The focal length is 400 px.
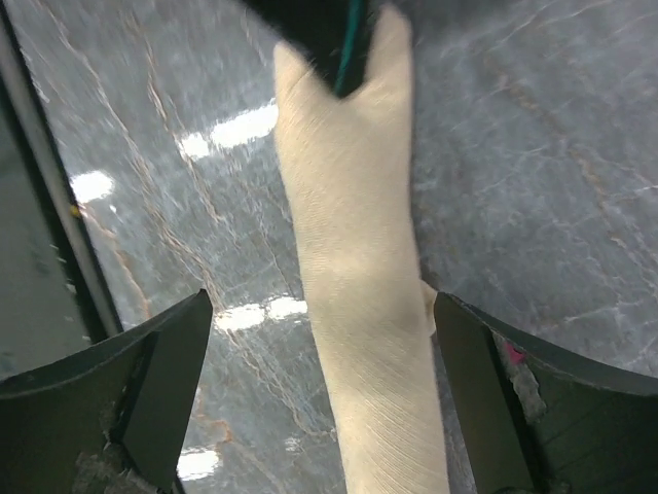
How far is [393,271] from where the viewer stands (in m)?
0.166

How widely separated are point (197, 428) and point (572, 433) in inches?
8.33

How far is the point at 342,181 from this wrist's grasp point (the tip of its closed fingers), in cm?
5.1

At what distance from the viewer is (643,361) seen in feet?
0.591

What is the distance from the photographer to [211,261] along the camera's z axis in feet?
0.687

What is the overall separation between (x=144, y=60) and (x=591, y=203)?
0.219 meters

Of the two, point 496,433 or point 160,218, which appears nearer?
point 496,433

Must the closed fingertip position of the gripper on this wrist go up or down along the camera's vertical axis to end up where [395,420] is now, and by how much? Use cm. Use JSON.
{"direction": "down", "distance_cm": 5.1}

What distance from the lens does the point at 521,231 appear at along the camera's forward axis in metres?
0.180

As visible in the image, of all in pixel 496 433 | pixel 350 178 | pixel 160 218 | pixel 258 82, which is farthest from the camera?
pixel 160 218

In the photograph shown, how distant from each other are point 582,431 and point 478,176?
5.21 inches

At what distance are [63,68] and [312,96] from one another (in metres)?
0.142

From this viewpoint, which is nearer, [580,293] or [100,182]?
[580,293]

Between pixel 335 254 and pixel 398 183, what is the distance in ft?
0.131

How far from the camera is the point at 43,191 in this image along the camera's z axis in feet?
0.729

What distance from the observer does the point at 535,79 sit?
0.552ft

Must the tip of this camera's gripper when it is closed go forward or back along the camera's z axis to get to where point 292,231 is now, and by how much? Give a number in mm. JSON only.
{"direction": "forward", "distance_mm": 50}

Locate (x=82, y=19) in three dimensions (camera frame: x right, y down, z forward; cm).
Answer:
(-12.2, -11.5, 19.9)

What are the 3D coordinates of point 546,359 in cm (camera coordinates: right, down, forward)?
(4.6, 2.4, 8.4)

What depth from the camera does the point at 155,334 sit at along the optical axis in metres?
0.104

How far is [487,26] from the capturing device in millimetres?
168

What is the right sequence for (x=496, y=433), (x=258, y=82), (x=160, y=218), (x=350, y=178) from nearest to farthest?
(x=496, y=433) → (x=350, y=178) → (x=258, y=82) → (x=160, y=218)

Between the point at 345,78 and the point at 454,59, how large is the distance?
0.180ft

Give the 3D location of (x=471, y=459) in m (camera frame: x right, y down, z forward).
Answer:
(0.042, 0.061, 0.115)

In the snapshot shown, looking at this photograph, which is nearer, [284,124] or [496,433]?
[496,433]

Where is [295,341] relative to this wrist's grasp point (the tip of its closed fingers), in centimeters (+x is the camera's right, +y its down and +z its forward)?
(-1.4, 2.8, 6.0)

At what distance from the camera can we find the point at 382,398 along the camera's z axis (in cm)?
16.8
